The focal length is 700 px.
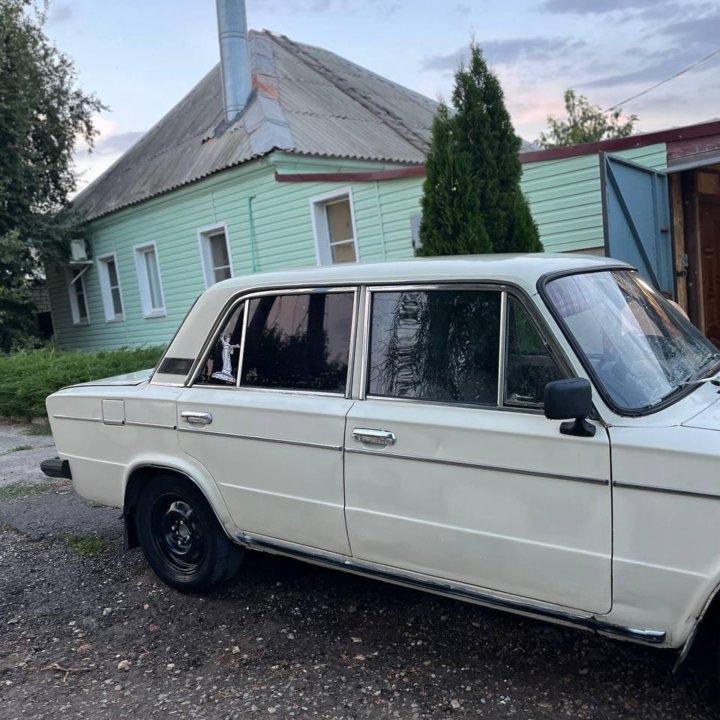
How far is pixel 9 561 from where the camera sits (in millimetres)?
4789

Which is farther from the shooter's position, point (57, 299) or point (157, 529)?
point (57, 299)

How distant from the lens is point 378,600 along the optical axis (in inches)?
152

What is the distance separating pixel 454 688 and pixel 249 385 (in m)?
1.75

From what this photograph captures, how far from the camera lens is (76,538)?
5141 mm

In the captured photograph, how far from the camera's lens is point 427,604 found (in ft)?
12.4

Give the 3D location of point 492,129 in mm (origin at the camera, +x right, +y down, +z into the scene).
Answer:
(1493, -2597, 7855)

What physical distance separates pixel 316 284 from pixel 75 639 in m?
2.25

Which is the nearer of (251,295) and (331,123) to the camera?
(251,295)

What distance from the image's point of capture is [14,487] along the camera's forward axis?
684 cm

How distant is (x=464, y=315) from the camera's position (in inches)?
119

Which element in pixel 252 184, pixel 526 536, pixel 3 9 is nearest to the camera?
pixel 526 536

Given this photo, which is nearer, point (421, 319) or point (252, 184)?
point (421, 319)

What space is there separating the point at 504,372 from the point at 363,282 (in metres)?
0.86

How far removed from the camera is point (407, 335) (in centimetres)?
316

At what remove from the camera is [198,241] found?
1500 centimetres

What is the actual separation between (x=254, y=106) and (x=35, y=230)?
6.81m

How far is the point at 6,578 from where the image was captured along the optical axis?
4.49m

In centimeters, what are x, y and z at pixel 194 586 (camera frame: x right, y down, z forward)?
(-95, 130, 400)

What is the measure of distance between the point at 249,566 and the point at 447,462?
6.74 feet

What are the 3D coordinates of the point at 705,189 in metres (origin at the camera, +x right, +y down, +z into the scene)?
(4.49, -2.22, 9.07)

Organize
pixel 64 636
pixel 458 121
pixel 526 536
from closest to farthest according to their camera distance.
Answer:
1. pixel 526 536
2. pixel 64 636
3. pixel 458 121

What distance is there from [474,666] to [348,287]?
1.84 m
